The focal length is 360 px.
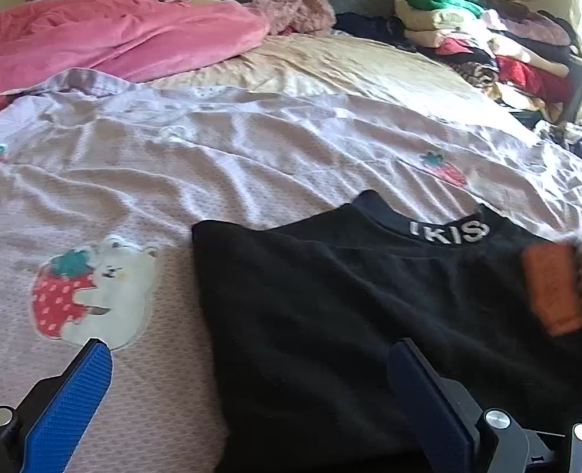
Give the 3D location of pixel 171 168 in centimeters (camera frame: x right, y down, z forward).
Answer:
(-10.8, -6.2, 30.8)

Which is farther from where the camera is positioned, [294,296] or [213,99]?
[213,99]

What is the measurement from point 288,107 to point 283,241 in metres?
0.300

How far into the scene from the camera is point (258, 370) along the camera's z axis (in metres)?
0.161

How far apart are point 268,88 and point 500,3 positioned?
1.650 metres

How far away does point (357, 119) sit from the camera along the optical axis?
1.443 feet

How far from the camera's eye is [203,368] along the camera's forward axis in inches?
6.89

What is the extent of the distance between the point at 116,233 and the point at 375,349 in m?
0.189

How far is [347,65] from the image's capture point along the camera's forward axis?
34.92 inches

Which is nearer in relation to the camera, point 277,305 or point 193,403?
point 193,403

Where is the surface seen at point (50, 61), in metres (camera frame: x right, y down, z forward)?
(-0.432, -0.335, 0.492)

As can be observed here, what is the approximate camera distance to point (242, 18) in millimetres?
865

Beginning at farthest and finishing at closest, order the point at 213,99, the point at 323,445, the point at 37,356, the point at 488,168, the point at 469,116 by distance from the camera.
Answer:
the point at 469,116 > the point at 213,99 > the point at 488,168 > the point at 37,356 > the point at 323,445

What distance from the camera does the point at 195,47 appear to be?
71.6 centimetres

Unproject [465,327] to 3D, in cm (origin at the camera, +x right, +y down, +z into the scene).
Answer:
(11.1, 5.5, 19.9)

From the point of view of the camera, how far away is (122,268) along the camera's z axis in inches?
8.44

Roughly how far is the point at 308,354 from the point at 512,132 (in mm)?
789

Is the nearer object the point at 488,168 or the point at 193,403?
the point at 193,403

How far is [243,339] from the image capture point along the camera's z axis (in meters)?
0.171

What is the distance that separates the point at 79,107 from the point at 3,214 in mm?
282

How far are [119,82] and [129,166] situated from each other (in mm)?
346

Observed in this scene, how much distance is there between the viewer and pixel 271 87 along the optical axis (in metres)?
0.632

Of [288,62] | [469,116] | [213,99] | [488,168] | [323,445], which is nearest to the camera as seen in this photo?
[323,445]
